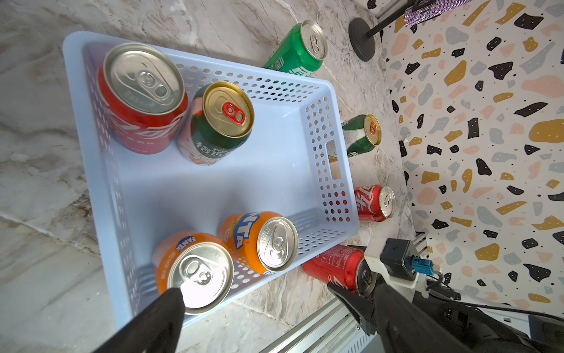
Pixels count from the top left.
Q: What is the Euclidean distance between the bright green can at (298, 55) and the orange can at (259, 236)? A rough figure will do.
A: 9 in.
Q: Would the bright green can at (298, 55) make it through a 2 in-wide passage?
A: No.
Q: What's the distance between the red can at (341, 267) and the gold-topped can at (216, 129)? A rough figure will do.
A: 10 in.
